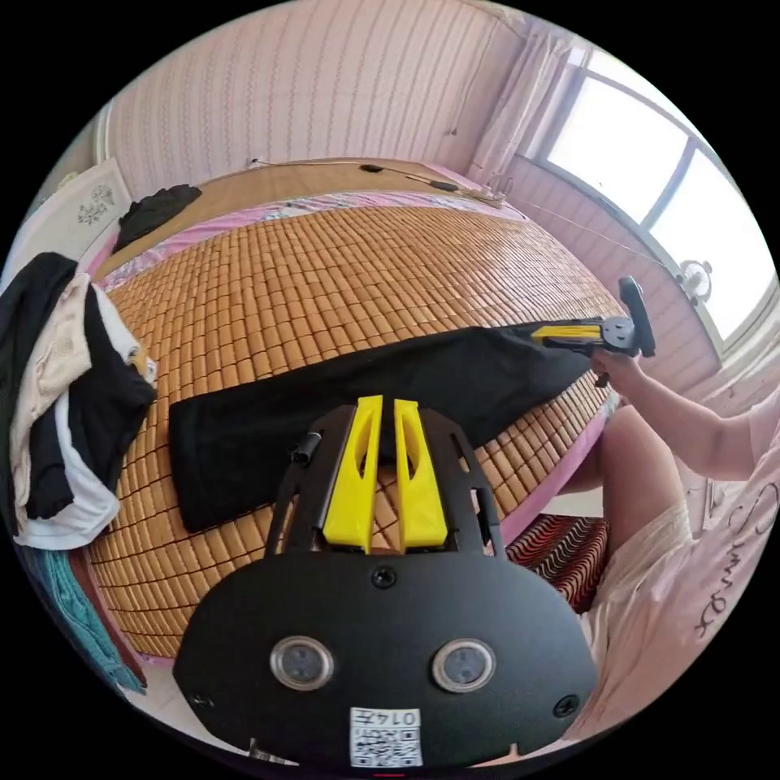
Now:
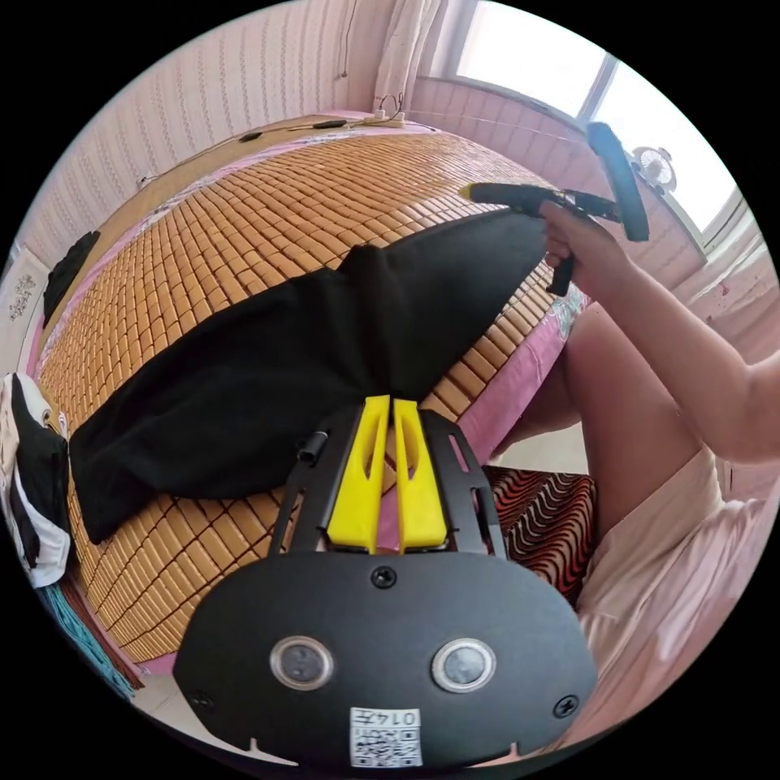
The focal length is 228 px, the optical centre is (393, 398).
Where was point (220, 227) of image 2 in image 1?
[384, 264]
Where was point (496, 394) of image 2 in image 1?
[570, 458]
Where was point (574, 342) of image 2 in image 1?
[608, 429]
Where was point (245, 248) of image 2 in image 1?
[418, 300]
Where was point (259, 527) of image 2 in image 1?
hidden
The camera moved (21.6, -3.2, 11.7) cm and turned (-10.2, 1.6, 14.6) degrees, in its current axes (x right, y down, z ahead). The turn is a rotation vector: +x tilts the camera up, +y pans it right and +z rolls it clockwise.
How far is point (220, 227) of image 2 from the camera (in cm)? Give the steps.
In image 1: (384, 264)
Lens distortion: too large to triangulate
Depth ≈ 28.7 cm
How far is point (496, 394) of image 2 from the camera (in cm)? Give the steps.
In image 1: (570, 458)
Lens distortion: too large to triangulate
Depth ≈ 24.6 cm
